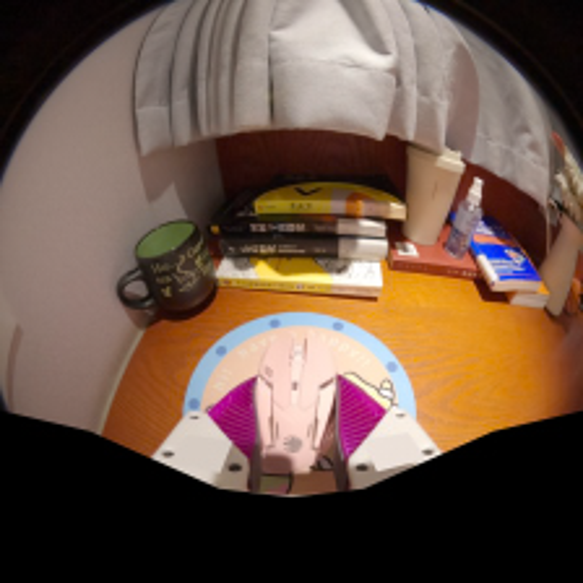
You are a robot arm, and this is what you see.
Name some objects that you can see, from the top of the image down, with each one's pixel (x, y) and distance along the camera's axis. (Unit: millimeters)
book: [334, 199], 275 mm
clear spray bottle: [469, 212], 231 mm
book: [238, 214], 305 mm
book: [277, 245], 287 mm
book: [407, 256], 294 mm
black mug: [175, 264], 210 mm
book: [271, 274], 282 mm
round mouse pad: [360, 357], 214 mm

